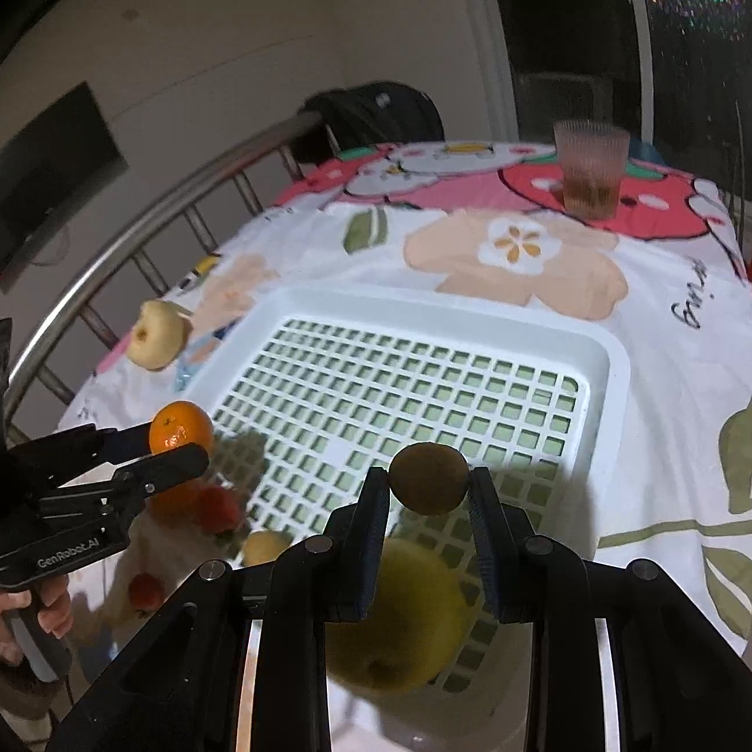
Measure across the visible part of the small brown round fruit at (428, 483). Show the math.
True size ≈ 2.5 cm
Endpoints: (428, 442), (428, 515)
Apparent size = 515 - 442 = 73 px
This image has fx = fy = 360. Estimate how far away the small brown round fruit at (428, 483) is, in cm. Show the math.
Distance from the camera = focal length × true size / apparent size = 360 × 2.5 / 73 = 12.3 cm
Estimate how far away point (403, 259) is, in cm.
34.7
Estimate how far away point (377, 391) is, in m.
0.249
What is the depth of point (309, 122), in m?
0.639
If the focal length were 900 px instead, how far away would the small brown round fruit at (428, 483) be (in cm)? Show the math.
Distance from the camera = focal length × true size / apparent size = 900 × 2.5 / 73 = 30.8 cm
